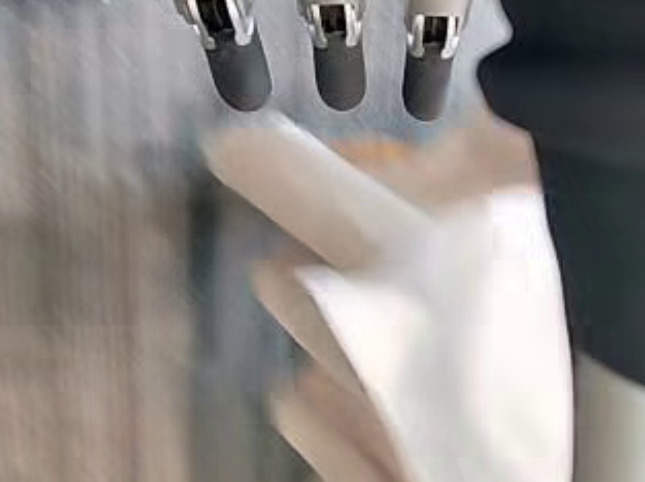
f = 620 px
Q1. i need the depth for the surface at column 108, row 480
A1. About 67.2 centimetres

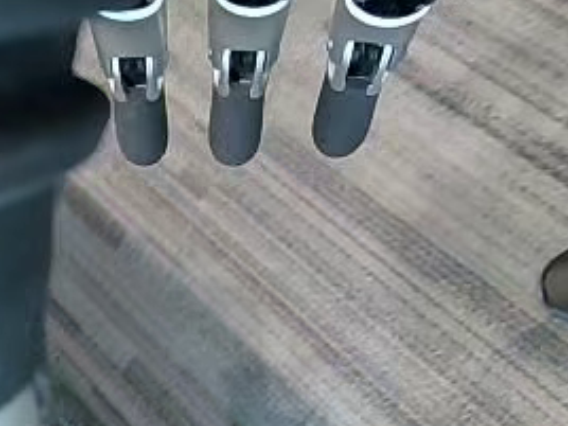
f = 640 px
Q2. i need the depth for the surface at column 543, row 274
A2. About 58.9 centimetres

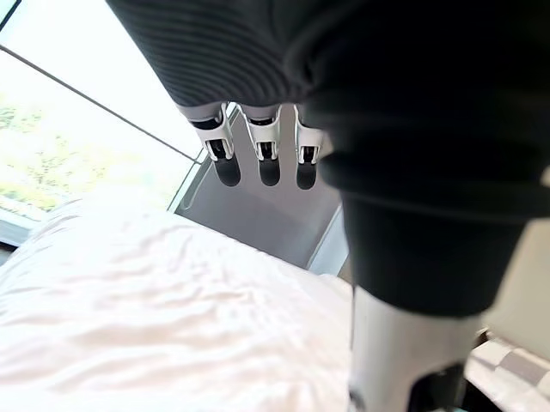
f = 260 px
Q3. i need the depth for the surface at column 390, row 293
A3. About 6.3 centimetres

